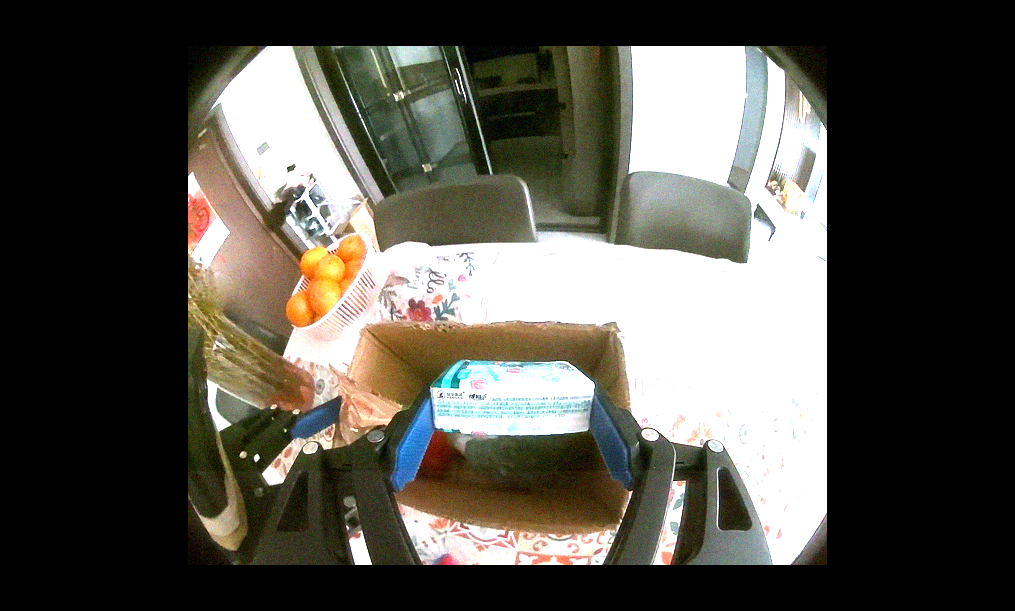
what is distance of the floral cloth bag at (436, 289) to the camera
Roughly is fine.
35 cm
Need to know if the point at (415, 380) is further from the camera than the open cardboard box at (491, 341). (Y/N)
Y
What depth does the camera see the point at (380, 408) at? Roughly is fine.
13 cm
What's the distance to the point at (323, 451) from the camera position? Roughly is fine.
6 cm
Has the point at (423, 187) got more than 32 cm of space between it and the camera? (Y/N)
Y
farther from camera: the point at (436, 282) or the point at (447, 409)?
the point at (436, 282)
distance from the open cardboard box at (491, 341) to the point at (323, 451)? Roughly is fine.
16 cm
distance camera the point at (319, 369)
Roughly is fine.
39 cm
